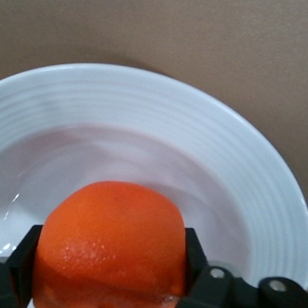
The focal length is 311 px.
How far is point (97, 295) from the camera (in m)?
0.117
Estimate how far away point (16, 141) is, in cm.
15.8
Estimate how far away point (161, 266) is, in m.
0.123
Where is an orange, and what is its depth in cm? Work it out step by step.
Position in the image: (110, 245)
Edges: (35, 252), (186, 252)
Apparent size = 186 - 35 = 151 px
True size ≈ 6.4 cm
Distance = focal length · true size / apparent size = 311 · 6.4 / 151 = 13.2 cm
